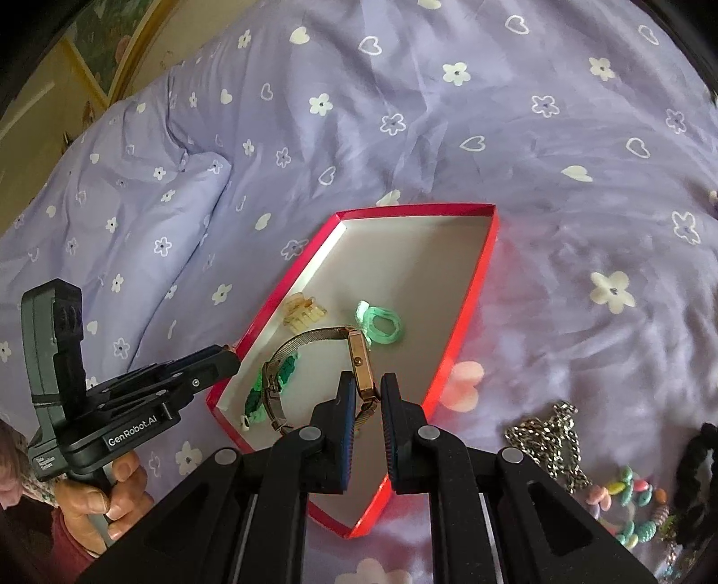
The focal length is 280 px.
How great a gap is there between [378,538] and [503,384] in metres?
0.13

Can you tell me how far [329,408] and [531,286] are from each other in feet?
0.59

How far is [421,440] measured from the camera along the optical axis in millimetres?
73

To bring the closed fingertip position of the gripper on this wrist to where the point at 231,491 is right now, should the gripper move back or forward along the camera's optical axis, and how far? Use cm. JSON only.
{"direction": "back", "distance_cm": 7.6}

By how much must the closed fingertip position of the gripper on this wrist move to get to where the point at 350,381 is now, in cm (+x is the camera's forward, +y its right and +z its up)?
(-1.7, -0.7, 0.6)

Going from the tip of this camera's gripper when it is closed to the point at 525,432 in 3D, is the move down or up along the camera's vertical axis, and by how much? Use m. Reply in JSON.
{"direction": "down", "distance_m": 0.039}

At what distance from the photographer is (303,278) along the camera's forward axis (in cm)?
32.5

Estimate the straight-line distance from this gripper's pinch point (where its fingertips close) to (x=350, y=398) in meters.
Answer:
0.03

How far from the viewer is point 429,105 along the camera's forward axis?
33.3 cm

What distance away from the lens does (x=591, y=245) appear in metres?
0.17

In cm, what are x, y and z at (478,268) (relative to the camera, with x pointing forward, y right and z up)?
(19.2, 8.4, 3.0)

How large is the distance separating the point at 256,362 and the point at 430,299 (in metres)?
0.19

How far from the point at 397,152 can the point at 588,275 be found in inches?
12.40

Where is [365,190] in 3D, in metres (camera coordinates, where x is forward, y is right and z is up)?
(0.376, 0.000, 0.170)

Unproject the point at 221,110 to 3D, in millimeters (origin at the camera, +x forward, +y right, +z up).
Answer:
(459, -335, 462)

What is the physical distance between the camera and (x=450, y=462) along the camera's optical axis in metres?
0.06

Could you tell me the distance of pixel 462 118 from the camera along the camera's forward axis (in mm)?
319

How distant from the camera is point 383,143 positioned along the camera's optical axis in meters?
0.38

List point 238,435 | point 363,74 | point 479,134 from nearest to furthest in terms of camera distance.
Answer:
point 238,435, point 479,134, point 363,74

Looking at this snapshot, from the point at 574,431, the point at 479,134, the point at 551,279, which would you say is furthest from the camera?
the point at 479,134

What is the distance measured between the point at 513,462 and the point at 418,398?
0.12 meters

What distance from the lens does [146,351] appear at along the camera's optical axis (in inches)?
16.42

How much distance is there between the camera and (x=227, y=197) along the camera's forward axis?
0.59 metres

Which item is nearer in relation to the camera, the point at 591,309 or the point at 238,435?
the point at 591,309

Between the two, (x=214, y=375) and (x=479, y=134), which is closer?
(x=214, y=375)

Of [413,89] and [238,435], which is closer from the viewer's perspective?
[238,435]

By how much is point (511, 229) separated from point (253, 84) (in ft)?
1.79
